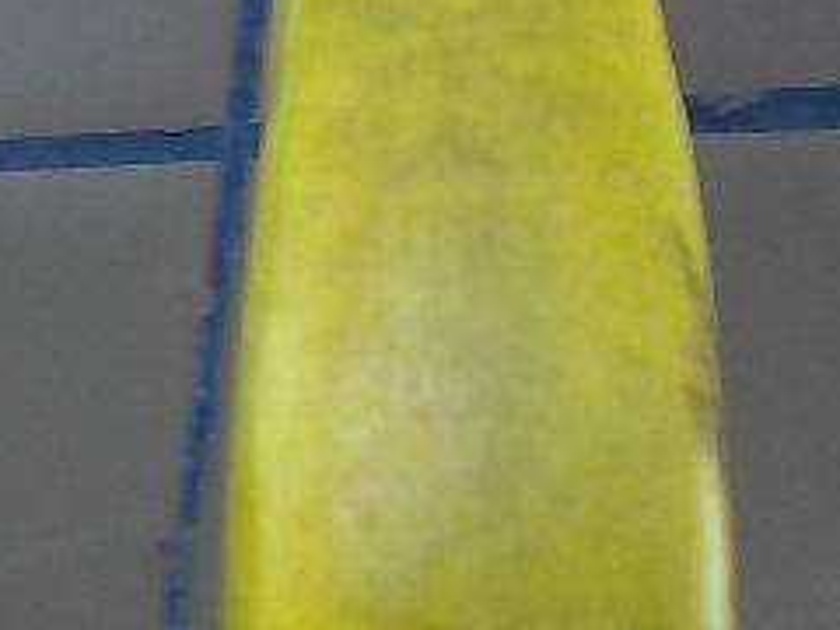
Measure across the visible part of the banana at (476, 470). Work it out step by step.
Actual size: about 3.3 cm
Edges: (231, 466), (717, 475)
Apparent size = sqrt((717 - 231)^2 + (475 - 466)^2) = 486 px
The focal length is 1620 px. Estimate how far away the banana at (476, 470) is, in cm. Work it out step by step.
Distance from the camera = focal length * actual size / apparent size = 1620 * 3.3 / 486 = 11.0 cm
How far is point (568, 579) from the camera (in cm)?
10.1
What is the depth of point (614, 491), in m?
0.103
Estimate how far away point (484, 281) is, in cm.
10.9
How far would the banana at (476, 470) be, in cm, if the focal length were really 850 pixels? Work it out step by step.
Distance from the camera = focal length * actual size / apparent size = 850 * 3.3 / 486 = 5.8 cm
